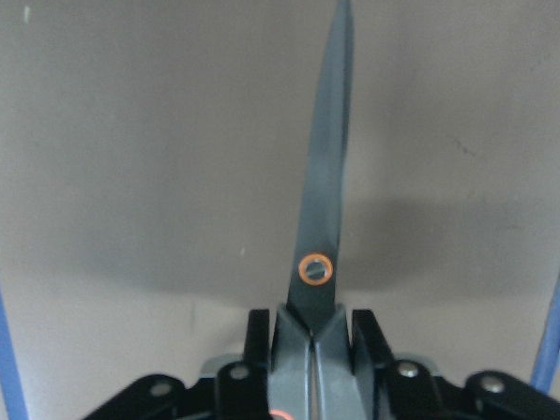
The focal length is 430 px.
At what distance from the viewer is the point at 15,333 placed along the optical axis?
18.8cm

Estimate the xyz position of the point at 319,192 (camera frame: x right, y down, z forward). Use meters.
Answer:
(0.012, -0.005, 0.137)

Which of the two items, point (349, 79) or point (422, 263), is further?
point (422, 263)

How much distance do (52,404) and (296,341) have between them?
13.8 centimetres

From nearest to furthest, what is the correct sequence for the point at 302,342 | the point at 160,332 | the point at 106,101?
1. the point at 302,342
2. the point at 106,101
3. the point at 160,332

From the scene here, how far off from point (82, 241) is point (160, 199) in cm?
3.8

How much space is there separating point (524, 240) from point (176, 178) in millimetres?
139

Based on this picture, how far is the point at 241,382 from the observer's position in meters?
0.11

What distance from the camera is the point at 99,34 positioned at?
0.15 m

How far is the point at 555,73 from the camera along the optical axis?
0.15m

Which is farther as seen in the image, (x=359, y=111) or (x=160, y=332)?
(x=160, y=332)

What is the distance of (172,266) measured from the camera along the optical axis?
0.18 meters

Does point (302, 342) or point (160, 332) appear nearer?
point (302, 342)

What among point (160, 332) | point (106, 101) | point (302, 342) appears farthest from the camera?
point (160, 332)

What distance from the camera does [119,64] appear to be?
15.5 centimetres

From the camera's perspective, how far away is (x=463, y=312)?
0.599 feet

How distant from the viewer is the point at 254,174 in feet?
0.54

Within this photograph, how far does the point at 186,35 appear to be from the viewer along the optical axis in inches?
5.97

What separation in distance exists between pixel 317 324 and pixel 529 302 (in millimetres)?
102

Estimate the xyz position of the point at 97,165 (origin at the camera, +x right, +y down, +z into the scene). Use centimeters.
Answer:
(-7.0, -1.7, 16.6)

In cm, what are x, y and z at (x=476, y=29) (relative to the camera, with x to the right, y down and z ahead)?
(6.8, -6.3, 15.0)

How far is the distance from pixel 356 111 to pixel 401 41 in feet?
0.09

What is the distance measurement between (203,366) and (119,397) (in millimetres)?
91
